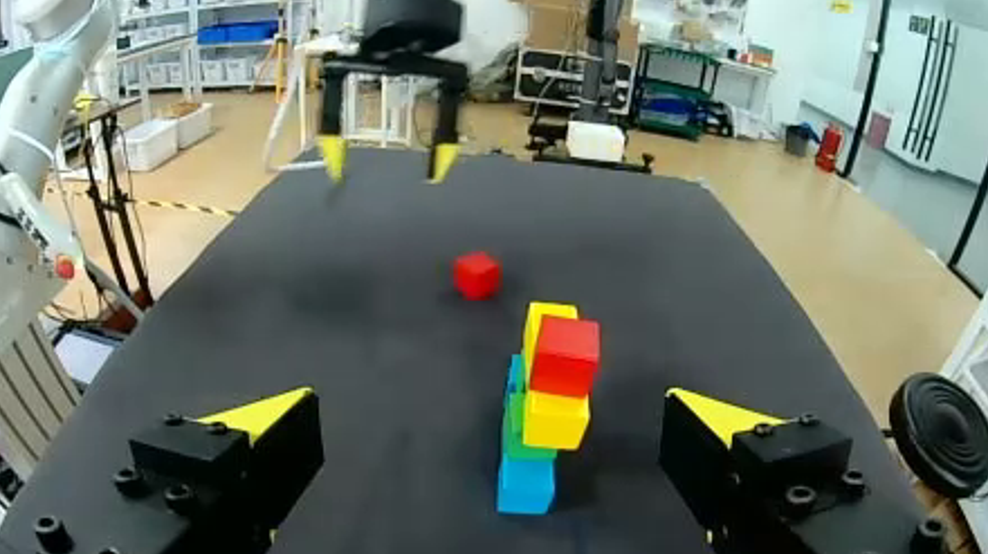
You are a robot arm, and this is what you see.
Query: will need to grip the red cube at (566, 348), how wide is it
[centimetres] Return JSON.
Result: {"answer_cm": 3}
